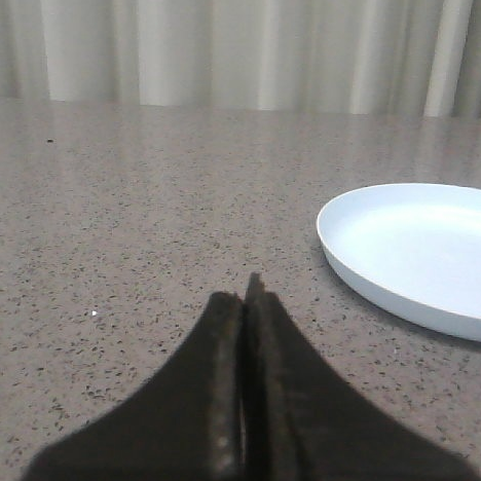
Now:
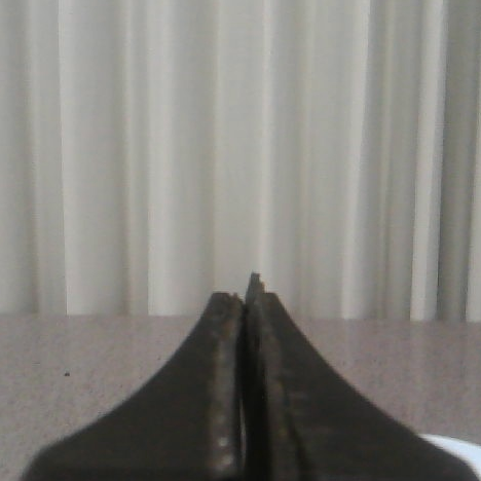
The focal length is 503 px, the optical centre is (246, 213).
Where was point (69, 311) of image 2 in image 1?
[52, 95]
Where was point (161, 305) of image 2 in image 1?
[154, 95]
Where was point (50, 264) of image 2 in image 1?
[28, 43]
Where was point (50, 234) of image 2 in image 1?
[24, 6]
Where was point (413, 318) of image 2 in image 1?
[427, 114]
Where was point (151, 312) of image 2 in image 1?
[143, 102]
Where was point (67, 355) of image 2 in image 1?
[51, 128]
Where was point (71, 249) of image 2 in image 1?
[49, 22]
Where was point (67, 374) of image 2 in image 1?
[51, 141]
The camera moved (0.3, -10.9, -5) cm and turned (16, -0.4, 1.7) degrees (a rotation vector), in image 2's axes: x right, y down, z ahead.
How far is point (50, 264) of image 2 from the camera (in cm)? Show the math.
In image 1: (28, 43)
Lens distortion: small
Corrected for the turn = (28, 43) rotated by (-16, 0.4, -1.7) degrees = (40, 196)
Shift in y = 196 − 264 = -68 px
Pixels from centre = 196 − 213 = -17 px
Depth = (focal length × move down − pixels from centre × move ahead) / shift = (503 × (-10.9) − (-17) × (-5)) / (-68) = (-5482.7 − 85) / (-68) = -5567.7 / (-68) = 81.9 cm
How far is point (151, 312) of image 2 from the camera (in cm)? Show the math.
In image 1: (143, 102)
Lens distortion: small
Corrected for the turn = (143, 102) rotated by (-16, 0.4, -1.7) degrees = (148, 247)
Shift in y = 247 − 312 = -65 px
Pixels from centre = 247 − 213 = 34 px
Depth = (focal length × move down − pixels from centre × move ahead) / shift = (503 × (-10.9) − 34 × (-5)) / (-65) = (-5482.7 − (-170)) / (-65) = -5312.7 / (-65) = 81.7 cm
